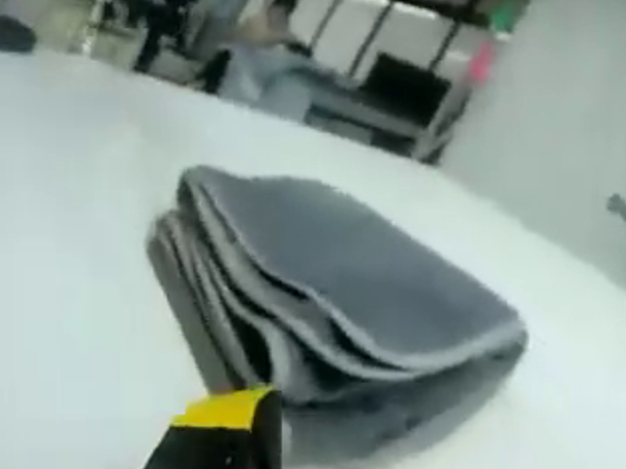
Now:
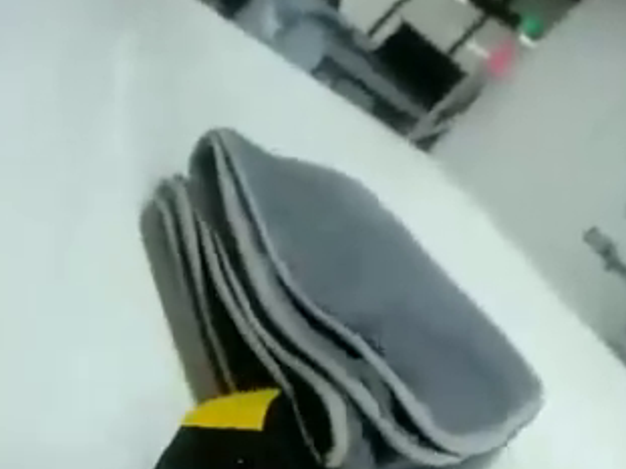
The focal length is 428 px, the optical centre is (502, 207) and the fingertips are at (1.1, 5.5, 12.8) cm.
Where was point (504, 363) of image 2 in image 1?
[470, 298]
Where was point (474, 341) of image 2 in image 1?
[434, 283]
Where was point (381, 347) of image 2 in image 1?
[324, 289]
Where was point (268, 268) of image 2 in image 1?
[238, 251]
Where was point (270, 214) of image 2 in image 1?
[239, 215]
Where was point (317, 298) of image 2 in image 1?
[278, 268]
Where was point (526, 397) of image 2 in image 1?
[496, 324]
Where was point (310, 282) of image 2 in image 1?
[273, 257]
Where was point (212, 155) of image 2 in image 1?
[188, 187]
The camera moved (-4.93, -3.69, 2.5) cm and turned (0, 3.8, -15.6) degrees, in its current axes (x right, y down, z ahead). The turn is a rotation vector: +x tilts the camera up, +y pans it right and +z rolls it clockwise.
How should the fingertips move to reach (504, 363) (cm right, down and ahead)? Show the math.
Match in image 1: (470, 298)
Lens distortion: small
Without the rotation = (470, 298) rotated by (0, -3.8, 15.6) degrees = (418, 283)
Disparity in x = 418 - 504 = -86 px
Pixels from centre = 418 - 502 = -84 px
Depth = (focal length * move right - pixels from centre * move ahead) / disparity = (428 * (-4.93) - (-84) * 2.5) / (-86) = (-2110.04 - (-210)) / (-86) = -1900.04 / (-86) = 22.1 cm
Right of the camera: about 0.1 cm
Down from the camera: about 8.4 cm
Offset = (right, down, depth) - fingertips = (0.1, 8.4, 22.1) - (1.1, 5.5, 12.8) = (-1.0, 2.9, 9.3) cm
Would closing now pinch that exact spot? no
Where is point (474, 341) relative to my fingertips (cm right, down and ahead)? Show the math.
Match in image 1: (434, 283)
Lens distortion: small
Without the rotation = (434, 283) rotated by (0, -3.8, 15.6) degrees = (387, 259)
Disparity in x = 387 - 474 = -87 px
Pixels from centre = 387 - 502 = -115 px
Depth = (focal length * move right - pixels from centre * move ahead) / disparity = (428 * (-4.93) - (-115) * 2.5) / (-87) = (-2110.04 - (-287.5)) / (-87) = -1822.54 / (-87) = 20.9 cm
Right of the camera: about -1.4 cm
Down from the camera: about 6.8 cm
Offset = (right, down, depth) - fingertips = (-1.4, 6.8, 20.9) - (1.1, 5.5, 12.8) = (-2.5, 1.3, 8.1) cm
Would closing now pinch that exact spot? no
